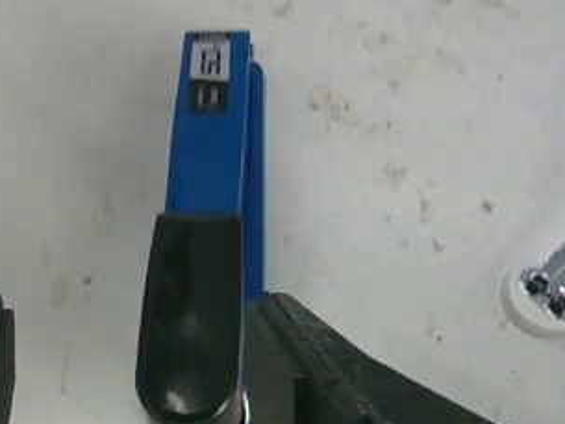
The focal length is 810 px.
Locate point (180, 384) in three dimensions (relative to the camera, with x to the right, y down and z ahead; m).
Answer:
(-0.027, 0.045, 0.207)

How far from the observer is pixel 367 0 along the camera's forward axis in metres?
0.326

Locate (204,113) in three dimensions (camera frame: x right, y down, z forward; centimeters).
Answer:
(-2.6, -3.2, 26.1)

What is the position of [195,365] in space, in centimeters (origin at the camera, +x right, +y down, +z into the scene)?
(-2.3, 4.0, 21.0)

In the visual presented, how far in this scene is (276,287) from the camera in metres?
0.285

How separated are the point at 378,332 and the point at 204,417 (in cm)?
9.1

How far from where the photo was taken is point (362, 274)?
11.26 inches

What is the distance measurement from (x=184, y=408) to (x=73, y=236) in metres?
0.110

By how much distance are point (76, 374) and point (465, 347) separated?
131 mm

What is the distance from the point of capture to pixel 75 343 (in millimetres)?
278

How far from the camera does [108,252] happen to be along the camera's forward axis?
290mm

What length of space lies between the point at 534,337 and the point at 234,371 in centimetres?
11.5

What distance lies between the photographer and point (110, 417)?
269 millimetres

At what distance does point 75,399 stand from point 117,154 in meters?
0.093

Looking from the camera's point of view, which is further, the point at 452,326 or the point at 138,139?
the point at 138,139

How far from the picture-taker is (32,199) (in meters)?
0.298

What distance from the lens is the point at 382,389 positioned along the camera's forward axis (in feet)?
0.322

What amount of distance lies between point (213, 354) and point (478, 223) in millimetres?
122

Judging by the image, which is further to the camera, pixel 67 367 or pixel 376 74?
pixel 376 74

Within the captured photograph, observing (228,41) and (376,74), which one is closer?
(228,41)

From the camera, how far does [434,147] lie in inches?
11.94
